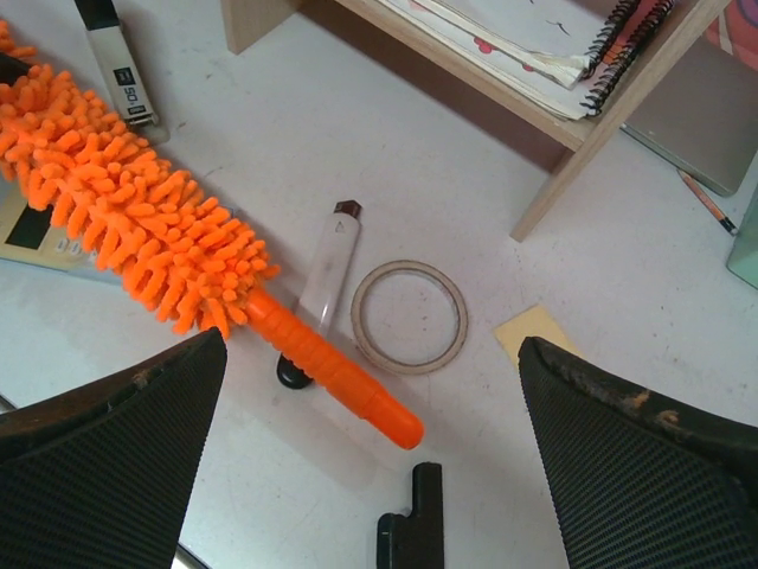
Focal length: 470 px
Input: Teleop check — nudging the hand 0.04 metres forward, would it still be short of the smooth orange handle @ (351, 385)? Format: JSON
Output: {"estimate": true}
